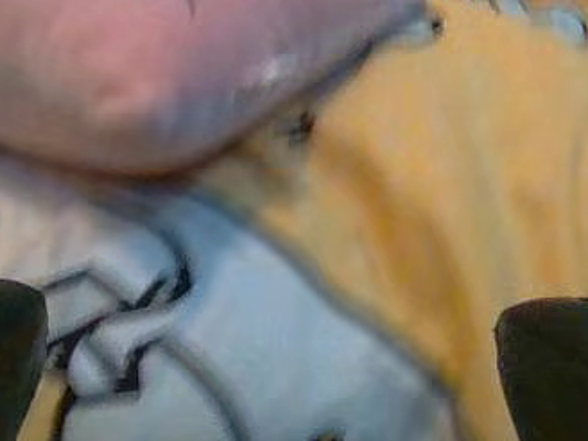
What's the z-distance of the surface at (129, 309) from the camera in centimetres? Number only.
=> 33.0
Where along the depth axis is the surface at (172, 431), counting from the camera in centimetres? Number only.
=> 31.2
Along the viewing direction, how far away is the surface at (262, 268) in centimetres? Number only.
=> 35.2
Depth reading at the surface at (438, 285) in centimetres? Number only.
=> 35.3
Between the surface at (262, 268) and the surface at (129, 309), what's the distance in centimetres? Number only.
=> 6.6
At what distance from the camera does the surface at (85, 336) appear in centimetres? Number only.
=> 31.9
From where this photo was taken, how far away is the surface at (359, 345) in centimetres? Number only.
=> 33.9
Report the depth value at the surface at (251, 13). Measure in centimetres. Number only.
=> 34.4
